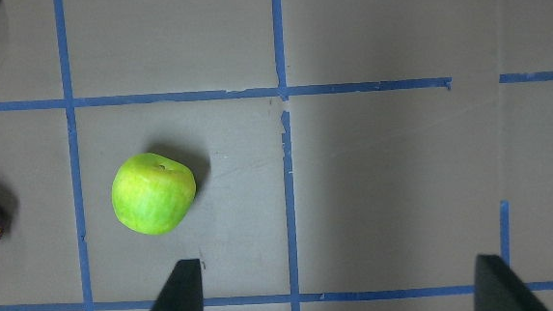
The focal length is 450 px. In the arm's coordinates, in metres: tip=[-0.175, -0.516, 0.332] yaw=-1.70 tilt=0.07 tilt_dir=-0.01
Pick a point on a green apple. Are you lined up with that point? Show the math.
Green apple: at (153, 194)
Where the gripper would land: (317, 144)
Gap right in the image: about -0.160 m
Gap up in the image: about -0.037 m
Image right, in the arm's axes = (cos(yaw), sin(yaw)) = (cos(-1.70), sin(-1.70)) = (-0.129, -0.992)
Image up, in the arm's axes = (-sin(yaw), cos(yaw)) = (0.992, -0.129)
Move = gap right * image right + gap up * image up = -0.160 * (-0.129, -0.992) + (-0.037) * (0.992, -0.129) = (-0.016, 0.163) m
Goal = tip + move = (-0.175, -0.516) + (-0.016, 0.163) = (-0.191, -0.353) m
Distance to move = sqrt((-0.016)^2 + 0.163^2) = 0.164 m
Lined up (within 0.02 m)? 0.164 >= 0.02, so no
